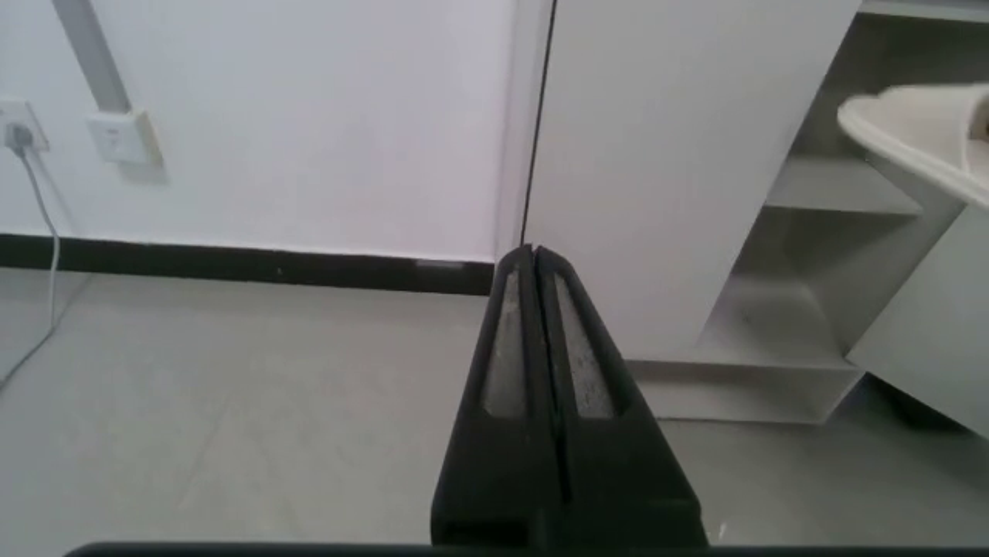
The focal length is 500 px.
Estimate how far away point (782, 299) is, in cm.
61.7
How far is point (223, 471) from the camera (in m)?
0.514
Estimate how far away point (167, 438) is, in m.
0.534
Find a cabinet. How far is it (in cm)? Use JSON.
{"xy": [679, 170], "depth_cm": 39.3}
